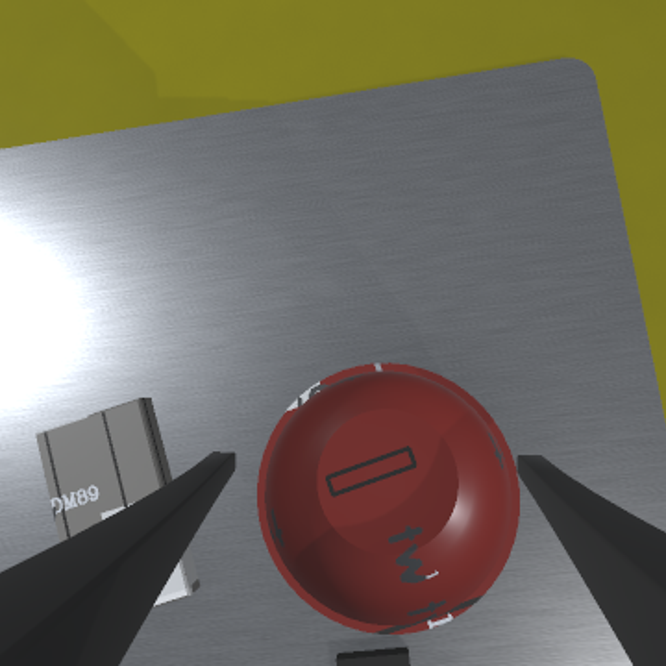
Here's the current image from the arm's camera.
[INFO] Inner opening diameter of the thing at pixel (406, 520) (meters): 0.08
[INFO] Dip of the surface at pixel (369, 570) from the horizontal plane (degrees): 41
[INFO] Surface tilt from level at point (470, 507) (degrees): 41
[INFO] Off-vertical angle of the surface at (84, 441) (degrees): 90
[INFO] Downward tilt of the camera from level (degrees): 80
